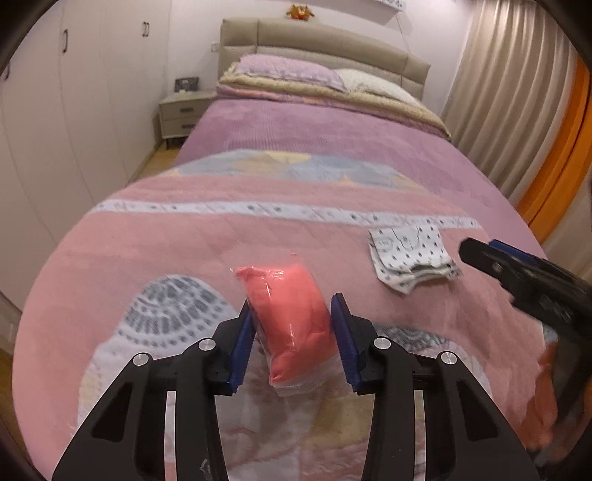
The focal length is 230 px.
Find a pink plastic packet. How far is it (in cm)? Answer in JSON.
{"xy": [296, 338], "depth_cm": 9.5}
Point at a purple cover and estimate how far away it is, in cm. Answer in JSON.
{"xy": [231, 124], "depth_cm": 80.0}
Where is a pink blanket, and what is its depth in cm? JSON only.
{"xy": [143, 276], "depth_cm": 13.4}
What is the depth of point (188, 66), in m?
1.37
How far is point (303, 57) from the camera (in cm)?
133.1
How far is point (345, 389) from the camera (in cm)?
11.5
